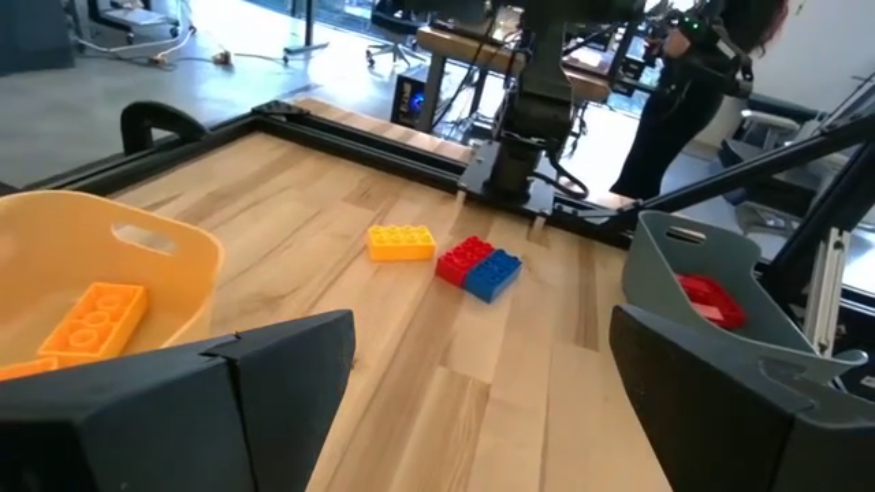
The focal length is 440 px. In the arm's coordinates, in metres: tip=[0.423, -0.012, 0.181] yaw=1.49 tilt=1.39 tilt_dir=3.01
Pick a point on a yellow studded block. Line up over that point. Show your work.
Yellow studded block: at (399, 243)
Spot straight below the gripper: below the image
Offset right in the image ~ -0.015 m
Offset up in the image ~ 0.295 m
Image right, in the arm's axes = (cos(yaw), sin(yaw)) = (cos(1.49), sin(1.49)) = (0.081, 0.997)
Image up, in the arm's axes = (-sin(yaw), cos(yaw)) = (-0.997, 0.081)
Move = offset right * image right + offset up * image up = -0.015 * (0.081, 0.997) + 0.295 * (-0.997, 0.081) = (-0.295, 0.009) m
Goal = tip + move = (0.423, -0.012) + (-0.295, 0.009) = (0.128, -0.003) m
Distance to move = sqrt((-0.295)**2 + 0.009**2) = 0.295 m
Already lined up (within 0.02 m)? 0.295 >= 0.02, so no
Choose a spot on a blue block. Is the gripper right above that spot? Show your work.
Blue block: at (494, 274)
Spot straight below the gripper: below the image
Offset right in the image ~ 0.079 m
Offset up in the image ~ 0.273 m
Image right, in the arm's axes = (cos(yaw), sin(yaw)) = (cos(1.49), sin(1.49)) = (0.081, 0.997)
Image up, in the arm's axes = (-sin(yaw), cos(yaw)) = (-0.997, 0.081)
Move = offset right * image right + offset up * image up = 0.079 * (0.081, 0.997) + 0.273 * (-0.997, 0.081) = (-0.266, 0.101) m
Goal = tip + move = (0.423, -0.012) + (-0.266, 0.101) = (0.157, 0.089) m
Distance to move = sqrt((-0.266)**2 + 0.101**2) = 0.285 m
Lined up (within 0.02 m)? 0.285 >= 0.02, so no
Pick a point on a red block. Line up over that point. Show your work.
Red block: at (457, 261)
Spot straight below the gripper: below the image
Offset right in the image ~ 0.042 m
Offset up in the image ~ 0.281 m
Image right, in the arm's axes = (cos(yaw), sin(yaw)) = (cos(1.49), sin(1.49)) = (0.081, 0.997)
Image up, in the arm's axes = (-sin(yaw), cos(yaw)) = (-0.997, 0.081)
Move = offset right * image right + offset up * image up = 0.042 * (0.081, 0.997) + 0.281 * (-0.997, 0.081) = (-0.277, 0.065) m
Goal = tip + move = (0.423, -0.012) + (-0.277, 0.065) = (0.146, 0.053) m
Distance to move = sqrt((-0.277)**2 + 0.065**2) = 0.285 m
Already lined up (within 0.02 m)? 0.285 >= 0.02, so no
